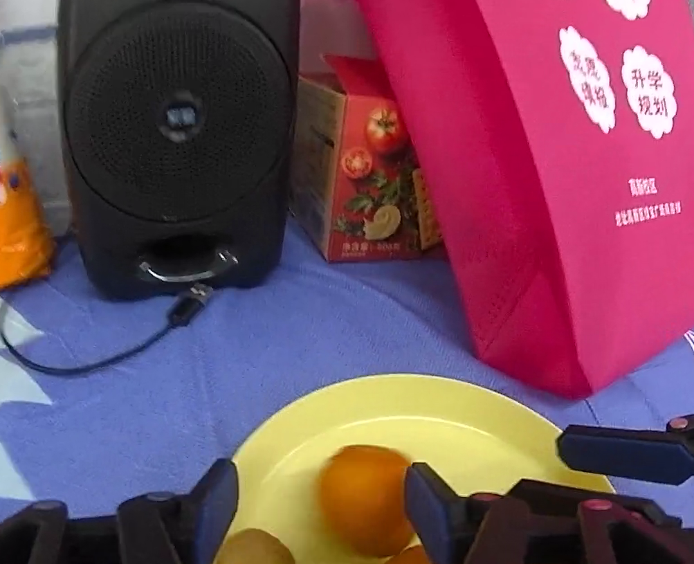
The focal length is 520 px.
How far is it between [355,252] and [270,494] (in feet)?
0.618

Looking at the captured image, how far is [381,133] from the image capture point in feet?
1.006

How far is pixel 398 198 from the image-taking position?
1.098 feet

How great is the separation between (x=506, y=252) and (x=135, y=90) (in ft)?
0.660

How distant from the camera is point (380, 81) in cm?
31.2

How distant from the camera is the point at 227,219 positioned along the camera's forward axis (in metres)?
0.280

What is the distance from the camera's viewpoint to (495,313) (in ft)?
0.888

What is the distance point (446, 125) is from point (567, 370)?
142mm

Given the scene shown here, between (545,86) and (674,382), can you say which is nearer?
(545,86)

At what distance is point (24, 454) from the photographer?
0.185m

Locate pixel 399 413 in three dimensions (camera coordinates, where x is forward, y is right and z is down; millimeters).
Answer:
(240, 25, 62)

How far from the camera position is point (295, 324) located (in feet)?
0.944

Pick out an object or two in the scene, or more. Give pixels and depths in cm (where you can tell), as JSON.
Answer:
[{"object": "yellow plate", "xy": [439, 403], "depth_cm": 24.4}, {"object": "orange", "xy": [363, 500]}]

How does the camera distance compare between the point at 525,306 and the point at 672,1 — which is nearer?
the point at 525,306

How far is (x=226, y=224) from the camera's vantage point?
0.282 metres

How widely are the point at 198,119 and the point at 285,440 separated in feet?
0.532

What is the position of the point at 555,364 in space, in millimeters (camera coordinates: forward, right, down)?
(247, 108, 40)

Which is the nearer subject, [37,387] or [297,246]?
[37,387]
